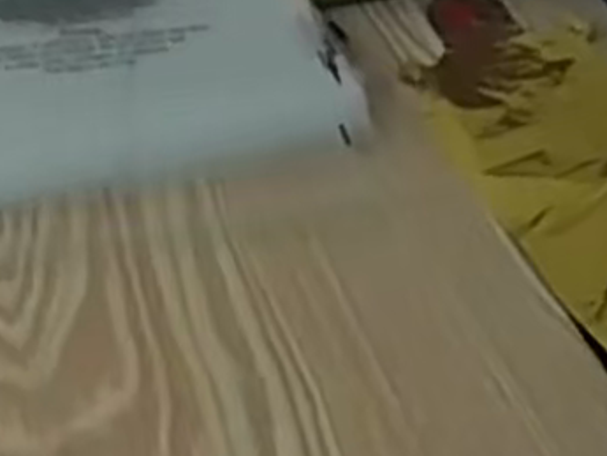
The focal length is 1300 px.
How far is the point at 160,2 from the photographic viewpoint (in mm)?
623

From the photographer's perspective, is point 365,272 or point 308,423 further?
point 365,272

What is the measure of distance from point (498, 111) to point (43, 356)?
23.5 cm

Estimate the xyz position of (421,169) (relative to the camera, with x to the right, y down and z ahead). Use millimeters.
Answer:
(50, -25, 553)

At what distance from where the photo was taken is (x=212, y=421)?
0.464 metres

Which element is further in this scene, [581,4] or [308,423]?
[581,4]

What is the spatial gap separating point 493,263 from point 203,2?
20.3 cm

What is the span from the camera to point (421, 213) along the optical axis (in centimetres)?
53.5

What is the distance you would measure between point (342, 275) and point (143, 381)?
9.1cm

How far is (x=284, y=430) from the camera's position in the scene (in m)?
0.464

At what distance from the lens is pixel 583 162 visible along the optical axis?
57.2 cm

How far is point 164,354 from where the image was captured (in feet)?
1.585

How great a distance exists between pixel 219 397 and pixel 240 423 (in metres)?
0.013

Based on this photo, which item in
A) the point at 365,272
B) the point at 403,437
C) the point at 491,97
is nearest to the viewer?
the point at 403,437

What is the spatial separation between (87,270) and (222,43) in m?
0.148

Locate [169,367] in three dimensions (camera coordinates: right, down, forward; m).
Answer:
(-0.049, 0.051, 0.479)

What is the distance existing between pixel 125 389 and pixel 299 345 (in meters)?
0.067

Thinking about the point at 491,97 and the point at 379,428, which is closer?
the point at 379,428

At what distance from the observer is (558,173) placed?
56.7 cm

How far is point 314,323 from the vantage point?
0.499 metres

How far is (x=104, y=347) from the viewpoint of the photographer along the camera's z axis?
484 mm

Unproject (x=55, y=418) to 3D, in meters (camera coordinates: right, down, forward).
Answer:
(-0.087, 0.066, 0.461)

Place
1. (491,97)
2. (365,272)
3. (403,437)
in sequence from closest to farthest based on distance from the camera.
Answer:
(403,437) → (365,272) → (491,97)
